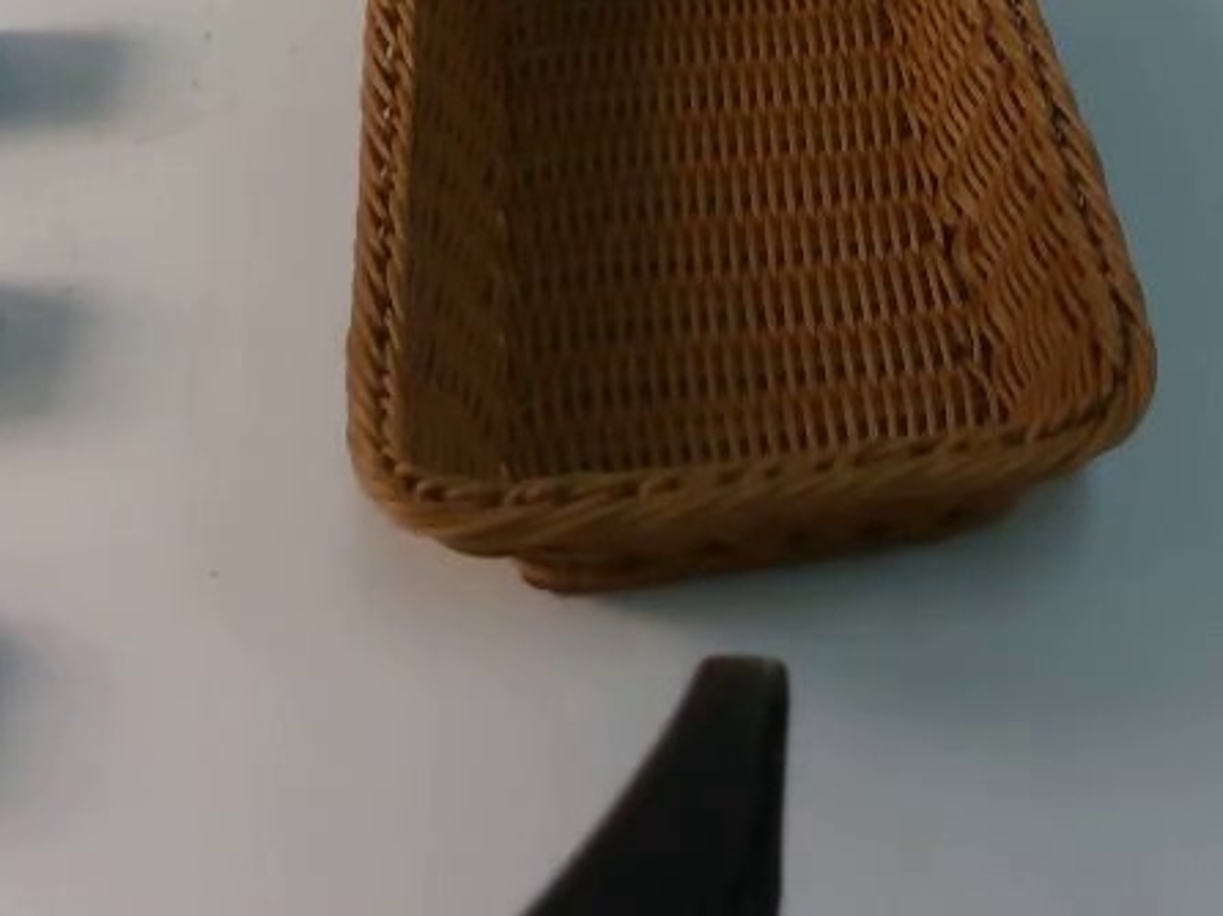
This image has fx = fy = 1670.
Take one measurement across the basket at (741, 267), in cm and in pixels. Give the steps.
Actual size ≈ 19.3 cm
Edges: (361, 210), (1095, 161)
Apparent size = sqrt((1095 - 361)^2 + (210 - 161)^2) = 736 px
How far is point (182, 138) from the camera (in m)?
0.553
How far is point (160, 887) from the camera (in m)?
0.387
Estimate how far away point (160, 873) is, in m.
0.389
